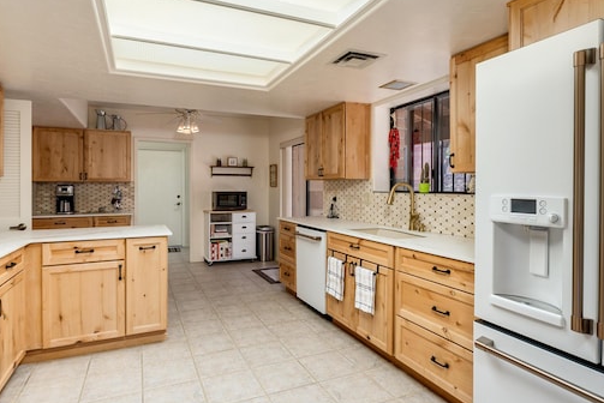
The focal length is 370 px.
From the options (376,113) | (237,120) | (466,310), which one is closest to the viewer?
(466,310)

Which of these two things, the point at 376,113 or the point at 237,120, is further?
the point at 237,120

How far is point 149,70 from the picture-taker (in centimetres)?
290

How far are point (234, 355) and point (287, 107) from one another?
2.56m

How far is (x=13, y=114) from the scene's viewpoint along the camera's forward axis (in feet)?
10.6

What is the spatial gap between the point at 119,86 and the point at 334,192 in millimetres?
2598

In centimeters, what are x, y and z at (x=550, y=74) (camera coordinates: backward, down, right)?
(-128, -44, 87)

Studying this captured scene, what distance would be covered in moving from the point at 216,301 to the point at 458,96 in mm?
3079

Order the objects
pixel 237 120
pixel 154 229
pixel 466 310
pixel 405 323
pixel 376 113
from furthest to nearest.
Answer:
pixel 237 120 → pixel 376 113 → pixel 154 229 → pixel 405 323 → pixel 466 310

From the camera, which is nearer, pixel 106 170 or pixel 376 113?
pixel 376 113

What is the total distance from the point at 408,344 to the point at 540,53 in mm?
1809

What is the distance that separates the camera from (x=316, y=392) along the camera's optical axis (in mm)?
2249

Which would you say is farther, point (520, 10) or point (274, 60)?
point (274, 60)

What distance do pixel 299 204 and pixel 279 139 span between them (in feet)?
3.76

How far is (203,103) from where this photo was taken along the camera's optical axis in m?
3.88

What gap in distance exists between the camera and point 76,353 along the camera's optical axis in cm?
273

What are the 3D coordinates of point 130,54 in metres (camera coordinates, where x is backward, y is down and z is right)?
(-2.75, -1.11, -1.30)

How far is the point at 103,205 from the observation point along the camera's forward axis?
5.67 metres

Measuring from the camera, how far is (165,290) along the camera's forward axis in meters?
2.96

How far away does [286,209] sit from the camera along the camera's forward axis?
603 centimetres

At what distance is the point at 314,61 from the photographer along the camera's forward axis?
259cm

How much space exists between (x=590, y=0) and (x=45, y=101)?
14.2 ft

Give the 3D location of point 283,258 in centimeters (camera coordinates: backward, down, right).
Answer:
(-440, 68, -22)
